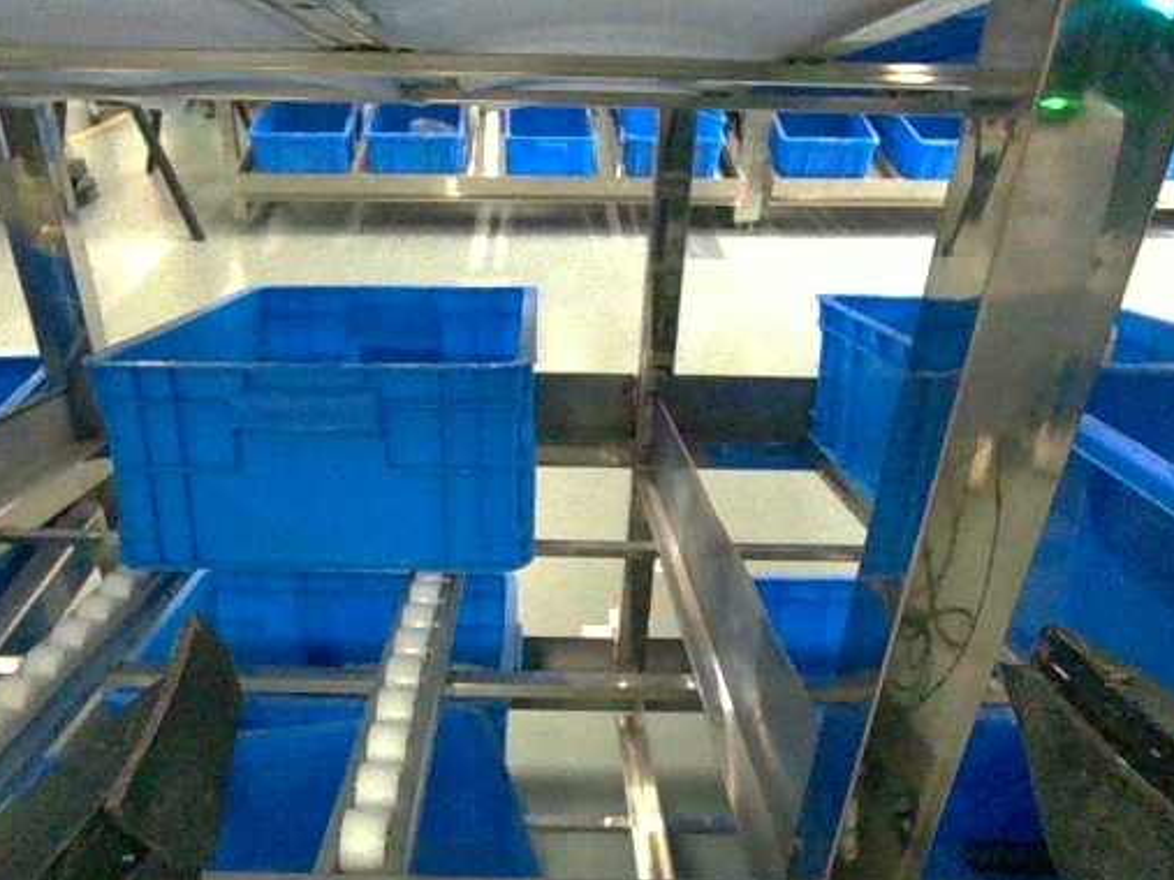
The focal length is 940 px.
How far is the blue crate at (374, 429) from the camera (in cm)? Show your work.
Actual size: about 30.5 cm
Edge pixels: (109, 429), (533, 429)
Size in pixels = 533 - 109 = 424 px
Depth = focal length * actual size / size in pixels = 940 * 30.5 / 424 = 67.6 cm
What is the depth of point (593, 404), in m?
1.10
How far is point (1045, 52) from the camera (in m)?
0.22
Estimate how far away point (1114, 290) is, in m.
0.24
